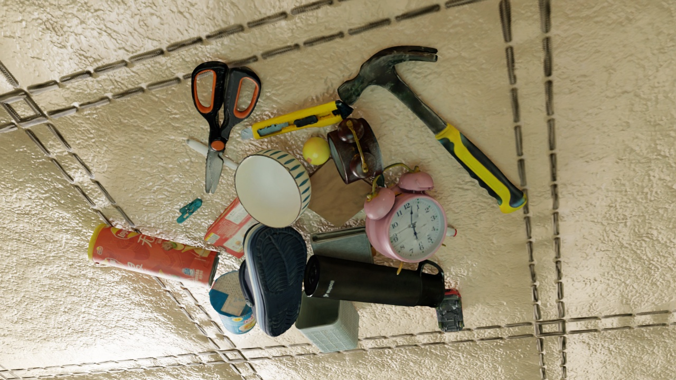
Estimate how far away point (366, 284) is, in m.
0.79
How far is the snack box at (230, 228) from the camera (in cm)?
82.1
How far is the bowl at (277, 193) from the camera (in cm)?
71.4
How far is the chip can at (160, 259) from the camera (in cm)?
87.0
